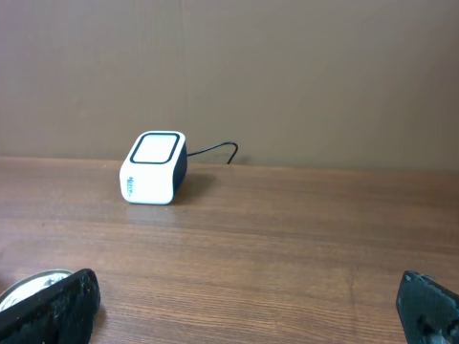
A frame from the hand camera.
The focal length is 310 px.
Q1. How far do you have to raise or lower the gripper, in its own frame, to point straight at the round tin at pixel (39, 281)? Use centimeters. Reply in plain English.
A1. The gripper should go 15.9 cm down.

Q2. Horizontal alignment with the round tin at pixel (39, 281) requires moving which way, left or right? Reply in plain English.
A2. My answer: left.

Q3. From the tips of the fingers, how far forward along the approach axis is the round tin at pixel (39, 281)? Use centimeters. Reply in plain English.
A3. About 16.3 cm.

